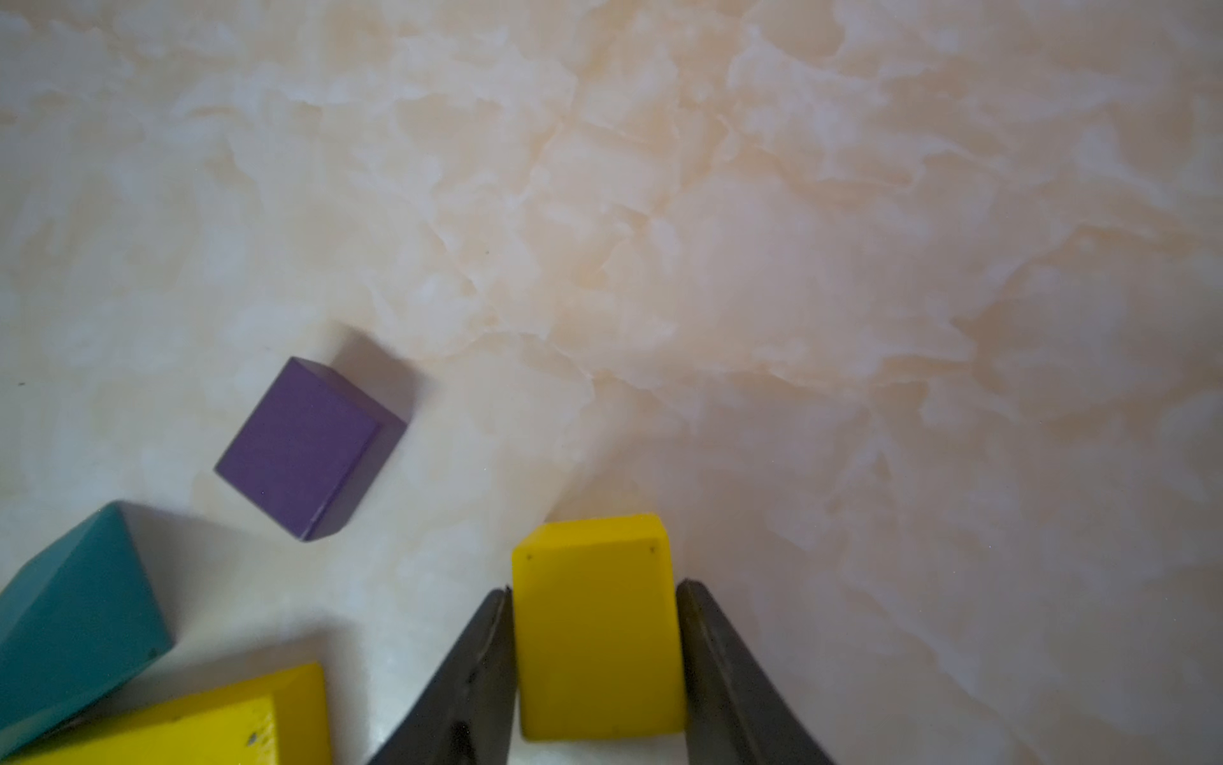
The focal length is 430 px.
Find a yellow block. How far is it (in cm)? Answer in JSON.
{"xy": [596, 619], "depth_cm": 8.2}
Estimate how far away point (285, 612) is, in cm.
10.8
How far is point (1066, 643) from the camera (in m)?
0.10
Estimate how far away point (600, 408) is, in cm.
11.3
